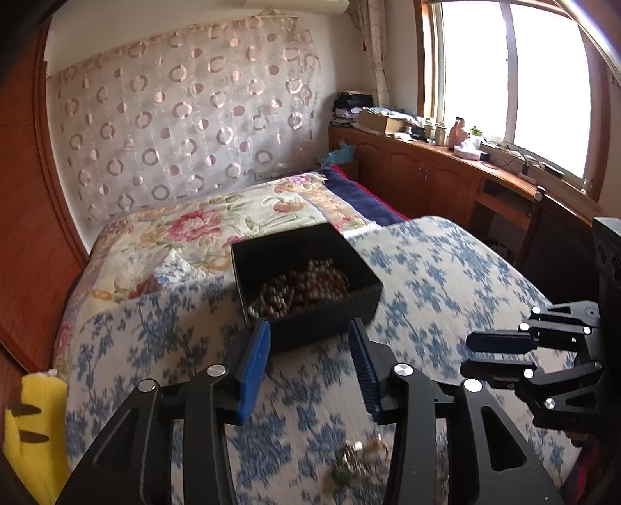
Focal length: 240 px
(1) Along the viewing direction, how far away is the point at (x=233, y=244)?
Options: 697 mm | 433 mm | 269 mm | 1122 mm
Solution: 269 mm
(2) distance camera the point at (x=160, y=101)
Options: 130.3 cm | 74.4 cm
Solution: 130.3 cm
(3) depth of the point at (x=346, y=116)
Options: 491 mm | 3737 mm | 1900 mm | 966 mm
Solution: 1900 mm
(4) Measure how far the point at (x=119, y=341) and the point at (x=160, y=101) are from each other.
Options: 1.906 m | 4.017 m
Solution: 1.906 m
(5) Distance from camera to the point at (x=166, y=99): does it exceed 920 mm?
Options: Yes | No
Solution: Yes
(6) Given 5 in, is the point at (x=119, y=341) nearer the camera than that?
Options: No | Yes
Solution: No
